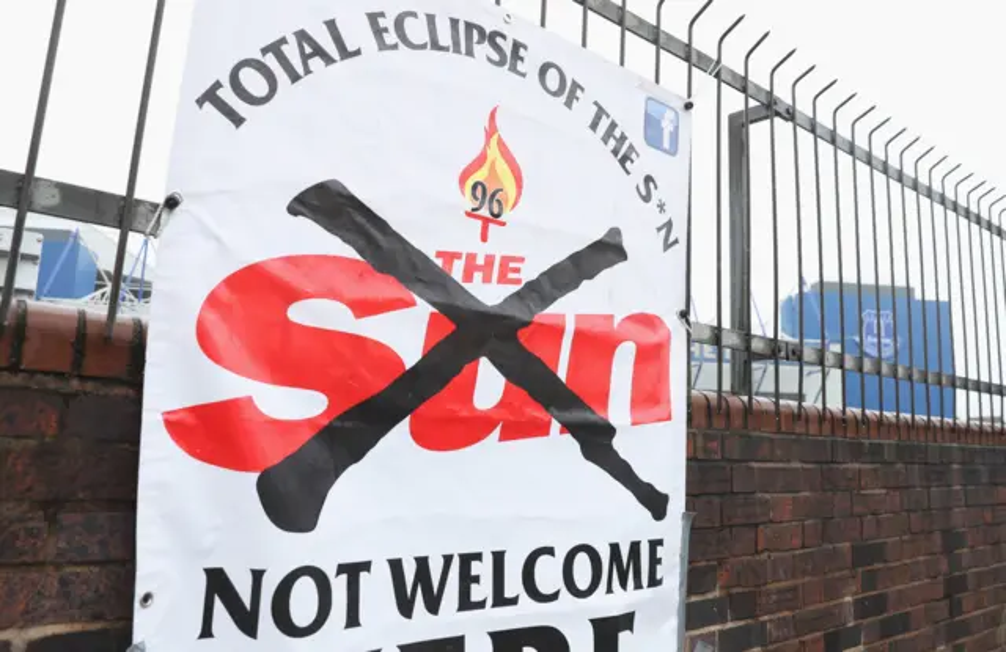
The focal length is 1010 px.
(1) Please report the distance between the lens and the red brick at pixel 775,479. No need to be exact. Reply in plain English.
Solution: It's about 2.3 m away.
